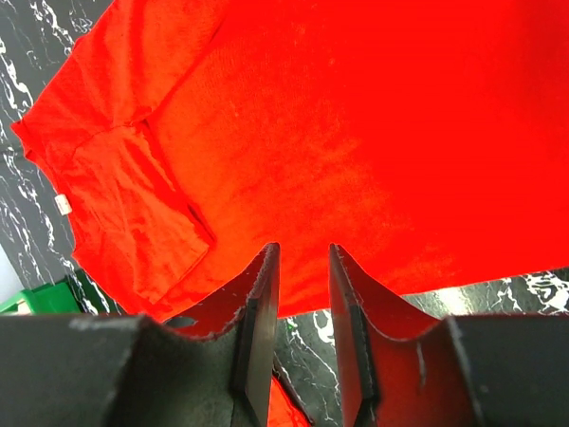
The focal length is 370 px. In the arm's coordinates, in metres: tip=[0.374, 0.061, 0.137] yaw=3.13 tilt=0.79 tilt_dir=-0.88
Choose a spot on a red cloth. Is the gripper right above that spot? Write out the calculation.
Red cloth: pixel (410, 119)
Spot straight below the gripper: (405, 185)
Error right in the image ≈ 0.000 m
Error up in the image ≈ 0.044 m
Image right, in the arm's axes = (cos(yaw), sin(yaw)) = (cos(3.13), sin(3.13)) = (-1.000, 0.012)
Image up, in the arm's axes = (-sin(yaw), cos(yaw)) = (-0.012, -1.000)
Move = error right × image right + error up × image up = 0.000 × (-1.000, 0.012) + 0.044 × (-0.012, -1.000) = (-0.001, -0.044) m
New position = tip + move = (0.374, 0.061) + (-0.001, -0.044) = (0.373, 0.017) m
Distance to move = √((-0.001)² + (-0.044)²) = 0.044 m
Lined up (within 0.02 m)? 0.044 ≥ 0.02, so no
